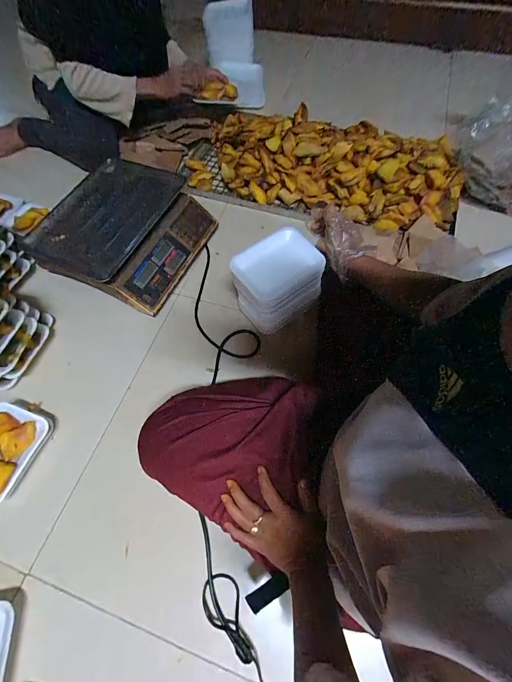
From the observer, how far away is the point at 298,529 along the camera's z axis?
36.3 centimetres

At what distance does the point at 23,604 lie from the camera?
0.463m

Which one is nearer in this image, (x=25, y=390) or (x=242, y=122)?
(x=25, y=390)

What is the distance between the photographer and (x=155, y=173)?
28.21 inches

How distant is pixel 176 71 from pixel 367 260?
79.1 cm

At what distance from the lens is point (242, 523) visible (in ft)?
1.280

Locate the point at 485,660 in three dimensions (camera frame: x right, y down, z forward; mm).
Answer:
(73, 102, 94)

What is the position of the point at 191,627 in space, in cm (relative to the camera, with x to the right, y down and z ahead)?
(-9.8, 43.5, 44.8)

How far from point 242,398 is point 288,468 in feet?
0.434

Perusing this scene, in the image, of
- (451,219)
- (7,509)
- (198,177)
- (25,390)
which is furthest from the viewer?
(198,177)

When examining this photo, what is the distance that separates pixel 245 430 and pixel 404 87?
142.4 centimetres

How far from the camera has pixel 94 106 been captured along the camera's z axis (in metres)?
0.848

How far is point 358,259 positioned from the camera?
51.1 centimetres

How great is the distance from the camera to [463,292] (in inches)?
16.66

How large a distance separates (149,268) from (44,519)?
0.522 meters

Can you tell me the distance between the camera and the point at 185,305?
0.704 metres

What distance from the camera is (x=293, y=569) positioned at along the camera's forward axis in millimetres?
352

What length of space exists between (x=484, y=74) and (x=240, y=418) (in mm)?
1328

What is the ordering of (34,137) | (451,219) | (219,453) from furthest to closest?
(34,137), (451,219), (219,453)

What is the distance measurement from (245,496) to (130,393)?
13.73 inches

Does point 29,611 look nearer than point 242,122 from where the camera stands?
Yes

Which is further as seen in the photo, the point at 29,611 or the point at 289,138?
the point at 289,138

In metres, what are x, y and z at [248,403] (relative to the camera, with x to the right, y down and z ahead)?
(-0.012, 0.100, 0.472)
